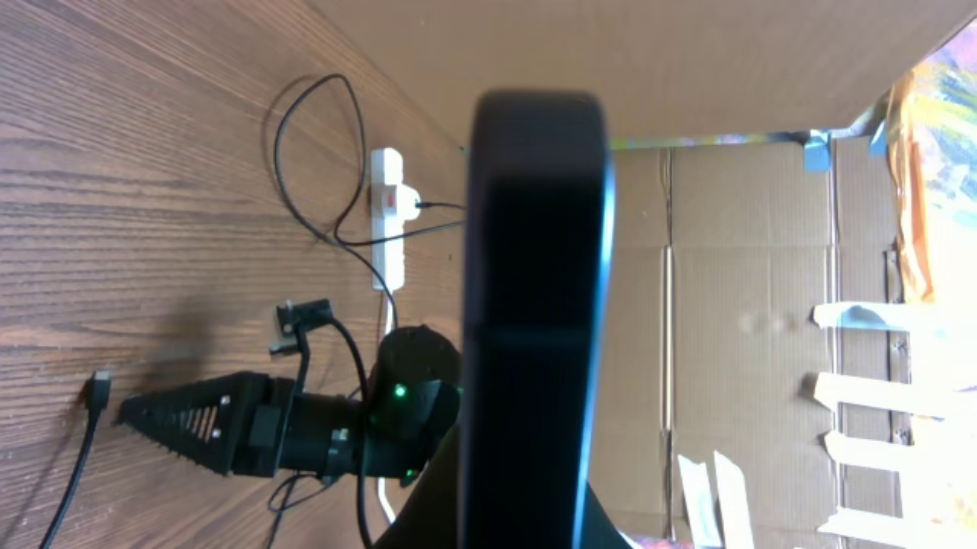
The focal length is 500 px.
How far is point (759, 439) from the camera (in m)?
0.988
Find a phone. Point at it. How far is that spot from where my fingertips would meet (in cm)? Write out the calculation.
Where the fingertips would meet: at (484, 450), depth ~ 9.5 cm
Phone: at (535, 307), depth ~ 4.9 cm
Ahead = object depth - fingertip depth = 4.9 - 9.5 = -4.6 cm
Right of the fingertips ~ 0.5 cm
Down from the fingertips ~ -3.1 cm
Total distance = sqrt(ahead**2 + right**2 + down**2) = sqrt((-4.6)**2 + 0.5**2 + (-3.1)**2) = 5.6 cm
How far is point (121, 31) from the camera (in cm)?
36.1
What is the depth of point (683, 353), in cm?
103.5
